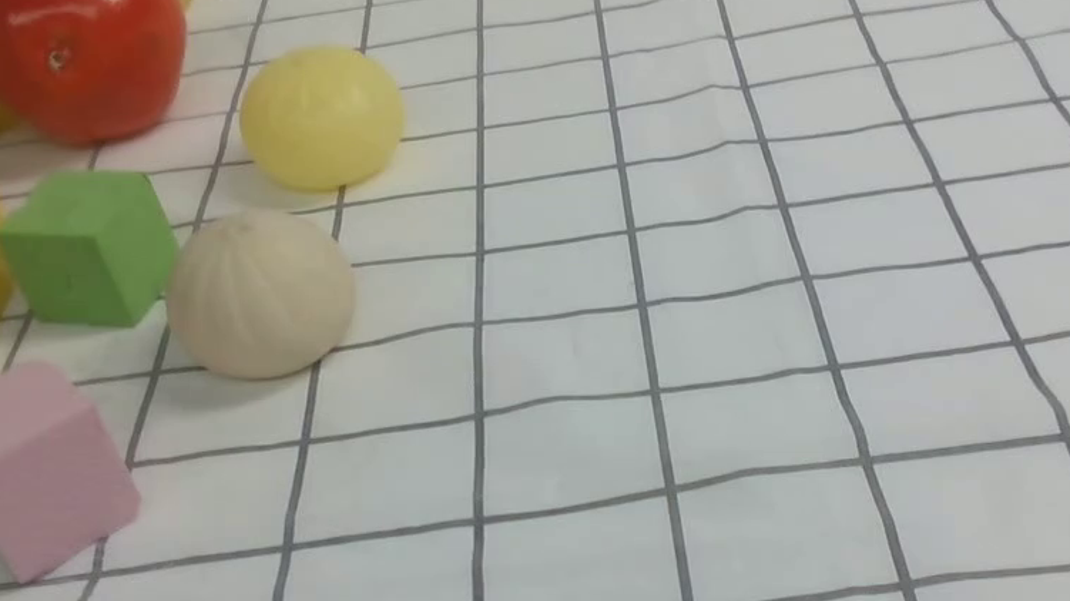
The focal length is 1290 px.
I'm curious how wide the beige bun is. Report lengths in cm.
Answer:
5.2 cm.
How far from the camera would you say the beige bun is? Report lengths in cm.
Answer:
35.1 cm.
